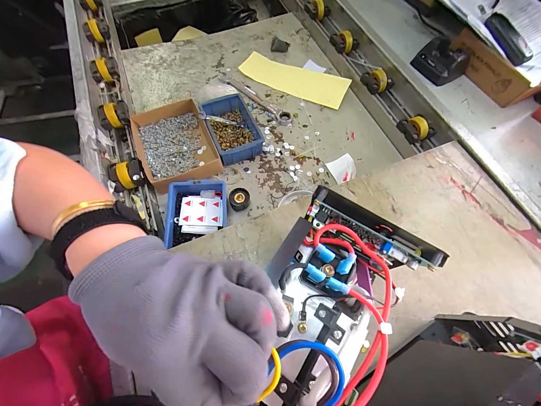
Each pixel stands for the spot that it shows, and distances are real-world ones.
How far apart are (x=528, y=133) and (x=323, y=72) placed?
0.436 m

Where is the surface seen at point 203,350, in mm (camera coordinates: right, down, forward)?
(-36, 79, 127)

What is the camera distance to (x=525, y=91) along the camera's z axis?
43.3cm

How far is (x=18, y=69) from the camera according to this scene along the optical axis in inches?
47.35

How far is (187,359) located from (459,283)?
1.230 ft

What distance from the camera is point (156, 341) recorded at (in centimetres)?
12.2

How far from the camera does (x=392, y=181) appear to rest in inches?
15.87

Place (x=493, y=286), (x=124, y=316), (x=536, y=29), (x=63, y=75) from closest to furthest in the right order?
1. (x=124, y=316)
2. (x=493, y=286)
3. (x=536, y=29)
4. (x=63, y=75)

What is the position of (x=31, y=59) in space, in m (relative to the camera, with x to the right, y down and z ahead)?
(-1.175, -0.706, 1.166)

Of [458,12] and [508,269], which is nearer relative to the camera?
[508,269]

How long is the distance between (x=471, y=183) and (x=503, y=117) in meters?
0.184

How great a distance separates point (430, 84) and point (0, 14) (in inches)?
65.63

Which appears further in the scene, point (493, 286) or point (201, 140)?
point (201, 140)

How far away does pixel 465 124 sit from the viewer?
45.1 cm

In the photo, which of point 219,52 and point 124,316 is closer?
point 124,316

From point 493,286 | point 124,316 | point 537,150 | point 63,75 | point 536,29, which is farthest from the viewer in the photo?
point 63,75

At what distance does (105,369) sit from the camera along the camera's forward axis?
1.051 feet

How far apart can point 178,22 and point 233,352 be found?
3.258 ft

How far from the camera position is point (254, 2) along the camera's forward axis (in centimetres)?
84.6

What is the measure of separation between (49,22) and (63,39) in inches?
2.70

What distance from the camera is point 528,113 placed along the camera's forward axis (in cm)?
46.8

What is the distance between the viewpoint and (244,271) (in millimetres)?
160

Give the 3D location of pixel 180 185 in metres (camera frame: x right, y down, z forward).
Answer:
(-0.158, -0.031, 0.418)
